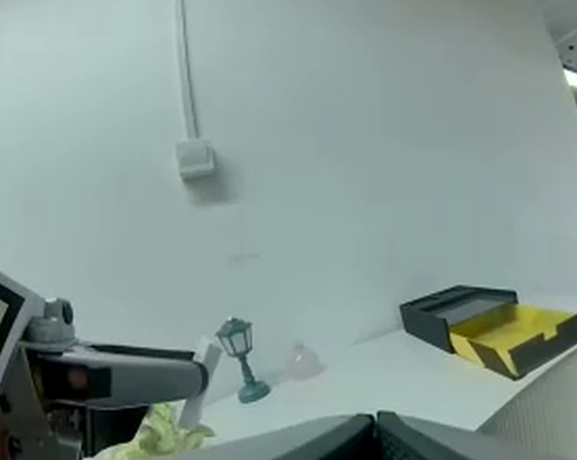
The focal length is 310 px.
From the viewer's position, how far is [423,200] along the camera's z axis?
0.958 m

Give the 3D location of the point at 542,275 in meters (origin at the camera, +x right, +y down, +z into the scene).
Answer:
(1.050, 0.180, 1.022)

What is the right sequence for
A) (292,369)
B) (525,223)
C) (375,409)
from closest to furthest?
(375,409), (292,369), (525,223)

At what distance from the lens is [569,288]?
1.051 m

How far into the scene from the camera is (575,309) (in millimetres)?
514

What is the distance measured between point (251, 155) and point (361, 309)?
1.730 feet

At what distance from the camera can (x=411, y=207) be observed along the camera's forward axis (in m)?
0.946

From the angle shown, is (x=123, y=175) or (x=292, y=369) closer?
(x=292, y=369)

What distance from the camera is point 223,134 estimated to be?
0.877 metres

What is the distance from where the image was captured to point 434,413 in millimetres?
381

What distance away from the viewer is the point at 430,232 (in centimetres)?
94.4

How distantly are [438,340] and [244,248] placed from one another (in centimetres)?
52.8

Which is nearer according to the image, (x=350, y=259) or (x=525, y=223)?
(x=350, y=259)

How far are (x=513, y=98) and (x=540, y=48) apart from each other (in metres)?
0.609

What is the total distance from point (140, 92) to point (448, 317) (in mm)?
985

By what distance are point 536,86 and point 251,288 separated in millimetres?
1659

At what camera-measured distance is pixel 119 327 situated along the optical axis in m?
0.748

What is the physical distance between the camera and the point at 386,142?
968 mm

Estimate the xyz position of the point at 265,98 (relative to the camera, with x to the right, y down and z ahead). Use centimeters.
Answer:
(-7.7, -37.9, 91.6)

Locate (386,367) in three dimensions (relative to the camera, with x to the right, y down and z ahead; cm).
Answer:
(19.9, 29.7, 61.2)

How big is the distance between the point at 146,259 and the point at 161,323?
15.9 cm

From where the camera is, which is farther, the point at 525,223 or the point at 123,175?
the point at 525,223

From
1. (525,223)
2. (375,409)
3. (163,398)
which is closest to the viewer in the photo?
(163,398)
